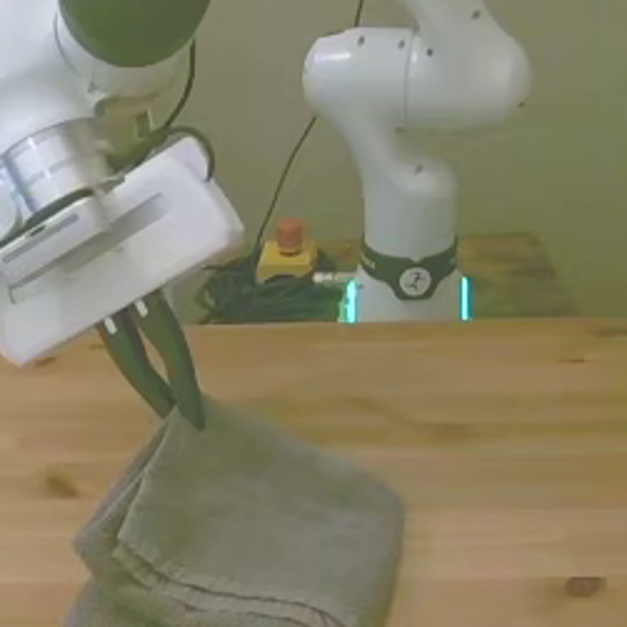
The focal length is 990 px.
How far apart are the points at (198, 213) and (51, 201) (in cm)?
9.8
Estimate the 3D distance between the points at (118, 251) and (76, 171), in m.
0.060
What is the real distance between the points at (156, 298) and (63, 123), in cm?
13.3
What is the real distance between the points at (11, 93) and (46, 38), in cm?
5.1
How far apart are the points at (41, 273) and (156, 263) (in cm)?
8.9
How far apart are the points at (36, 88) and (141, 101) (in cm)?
8.5
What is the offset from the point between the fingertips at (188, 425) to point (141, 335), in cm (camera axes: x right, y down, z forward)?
-3.2, -6.4, -1.6
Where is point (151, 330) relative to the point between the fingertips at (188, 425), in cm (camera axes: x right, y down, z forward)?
-2.5, -6.7, -1.8
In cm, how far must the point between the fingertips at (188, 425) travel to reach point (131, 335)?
7.6
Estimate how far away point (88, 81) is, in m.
0.686
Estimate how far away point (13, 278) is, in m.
0.706
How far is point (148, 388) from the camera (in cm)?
69.9
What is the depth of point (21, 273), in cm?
70.3
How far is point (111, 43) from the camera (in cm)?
61.2
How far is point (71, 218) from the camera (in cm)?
66.9
